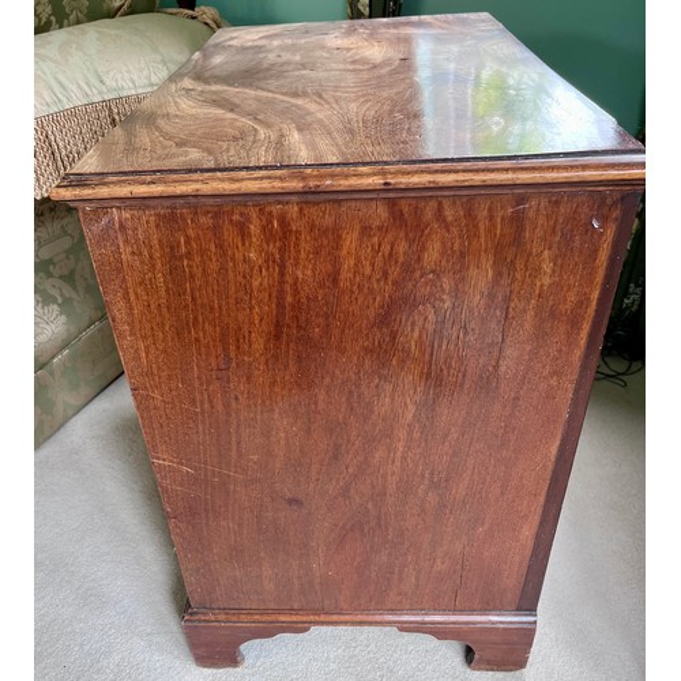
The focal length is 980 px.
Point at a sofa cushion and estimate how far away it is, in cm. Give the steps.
Position in the image: (100, 82)
Edges: (34, 143), (172, 15)
Size in pixels = sqrt((172 - 34)^2 + (143 - 15)^2) = 188 px
Real size: about 36.3 cm
Depth = focal length * real size / size in pixels = 980 * 36.3 / 188 = 189.2 cm
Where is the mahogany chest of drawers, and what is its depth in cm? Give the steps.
Position in the image: (364, 319)
Edges: (358, 624), (364, 25)
Size in pixels = sqrt((364 - 358)^2 + (624 - 25)^2) = 599 px
Real size: about 79.8 cm
Depth = focal length * real size / size in pixels = 980 * 79.8 / 599 = 130.6 cm
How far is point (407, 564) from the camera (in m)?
1.495
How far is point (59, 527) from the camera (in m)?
1.914
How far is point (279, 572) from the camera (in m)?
1.515
